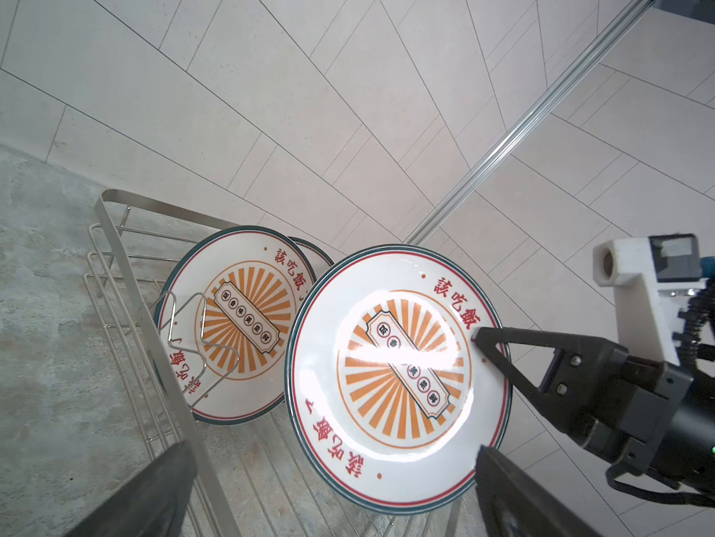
**How much distance separates the camera from point [37, 369], in millimeters? Leave out the unit.**
217

**How much distance separates the camera from point [241, 351], in millimeters? Leave out the unit.**
278

**How much distance separates the camera from point [99, 189], in millimeters? Leave out the unit.**
415

**How much distance separates the camera from point [526, 49], in millimeters? Leave out the unit.**
726

**How much distance separates the camera from point [291, 494], in millimeters? Leave out the unit.**
306

**How much distance separates the camera from point [620, 389], in millimeters? Leave out the unit.**
198

